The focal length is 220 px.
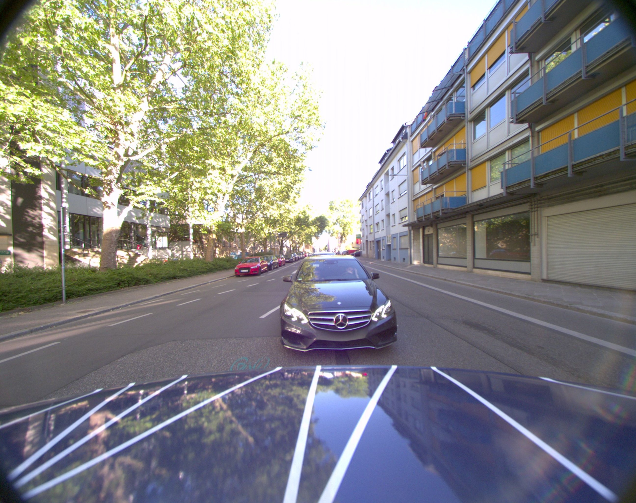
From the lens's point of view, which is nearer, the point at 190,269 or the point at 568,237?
the point at 568,237

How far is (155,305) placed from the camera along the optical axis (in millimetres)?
8158

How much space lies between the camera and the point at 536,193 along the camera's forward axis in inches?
328

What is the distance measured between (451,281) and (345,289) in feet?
30.5

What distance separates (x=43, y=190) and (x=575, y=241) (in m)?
26.4

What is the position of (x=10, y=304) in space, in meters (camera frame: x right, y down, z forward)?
(-8.85, 1.44, 6.39)

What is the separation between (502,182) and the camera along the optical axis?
29.1 feet

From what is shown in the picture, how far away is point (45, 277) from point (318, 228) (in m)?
50.0

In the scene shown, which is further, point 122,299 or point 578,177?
point 122,299

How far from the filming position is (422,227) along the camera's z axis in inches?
752

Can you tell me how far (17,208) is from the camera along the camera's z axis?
12.3 m

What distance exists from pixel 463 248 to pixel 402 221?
852cm

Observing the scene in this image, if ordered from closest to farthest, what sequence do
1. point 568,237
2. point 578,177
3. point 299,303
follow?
point 299,303 < point 578,177 < point 568,237

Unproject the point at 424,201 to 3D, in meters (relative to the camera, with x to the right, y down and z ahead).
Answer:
(8.86, -4.39, 18.83)

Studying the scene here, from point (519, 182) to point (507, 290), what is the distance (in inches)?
156

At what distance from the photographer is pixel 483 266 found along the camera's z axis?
12049 mm

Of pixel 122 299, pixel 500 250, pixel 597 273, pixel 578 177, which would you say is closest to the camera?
pixel 578 177

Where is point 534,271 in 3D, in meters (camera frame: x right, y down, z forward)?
(8.75, 0.71, 9.10)

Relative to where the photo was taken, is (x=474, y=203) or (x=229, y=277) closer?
(x=474, y=203)

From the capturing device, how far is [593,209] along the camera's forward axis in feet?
23.5

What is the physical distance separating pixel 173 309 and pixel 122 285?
4650 millimetres

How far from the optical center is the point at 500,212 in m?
10.9

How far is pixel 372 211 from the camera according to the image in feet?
123
